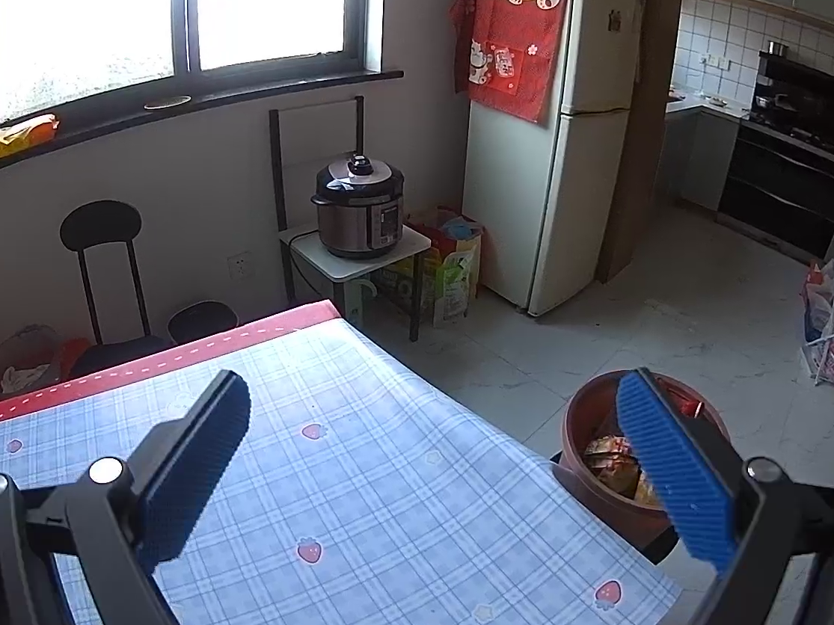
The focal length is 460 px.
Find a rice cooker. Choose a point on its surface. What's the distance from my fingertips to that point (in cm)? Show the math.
Where the fingertips would meet: at (435, 368), depth ≈ 13.1 cm
Rice cooker: at (358, 194), depth ≈ 130.0 cm
Ahead = object depth − fingertip depth = 130.0 − 13.1 = 116.9 cm
Right of the fingertips ≈ -22.1 cm
Down from the fingertips ≈ -18.7 cm
Straight-line distance = √(ahead² + right² + down²) = √(116.9² + (-22.1)² + (-18.7)²) = 120.4 cm
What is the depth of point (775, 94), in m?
2.529
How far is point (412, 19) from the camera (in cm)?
159.4
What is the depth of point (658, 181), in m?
2.828
